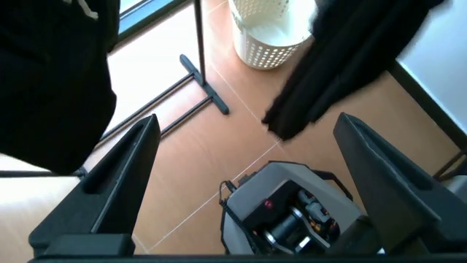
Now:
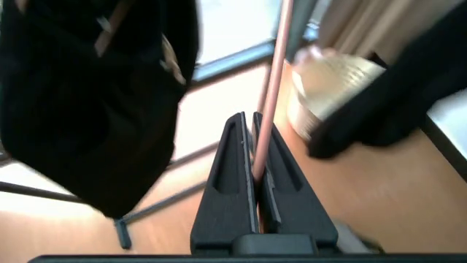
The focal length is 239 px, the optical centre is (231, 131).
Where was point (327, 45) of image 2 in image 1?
out of view
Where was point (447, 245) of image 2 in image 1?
[382, 131]
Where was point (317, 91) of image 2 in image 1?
[254, 15]
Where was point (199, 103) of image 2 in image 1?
[138, 52]
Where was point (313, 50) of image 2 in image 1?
out of view
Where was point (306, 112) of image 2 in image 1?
[248, 37]
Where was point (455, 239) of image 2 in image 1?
[388, 125]
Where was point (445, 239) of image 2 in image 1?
[380, 127]
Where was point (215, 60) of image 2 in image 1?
[142, 0]
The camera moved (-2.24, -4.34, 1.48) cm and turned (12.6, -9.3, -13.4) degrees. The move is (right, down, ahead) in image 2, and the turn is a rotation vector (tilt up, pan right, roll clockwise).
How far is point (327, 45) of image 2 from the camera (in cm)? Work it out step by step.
In image 1: out of view, so can't triangulate
Estimated depth ~ 140.7 cm
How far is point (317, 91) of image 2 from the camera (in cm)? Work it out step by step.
In image 1: (254, 15)
Lens distortion: small
With the camera's turn undone = (254, 15) rotated by (-12.6, 9.3, 13.4) degrees = (310, 84)
Disparity in x = 310 - 317 = -7 px, too small to triangulate
Estimated depth ~ 136.7 cm
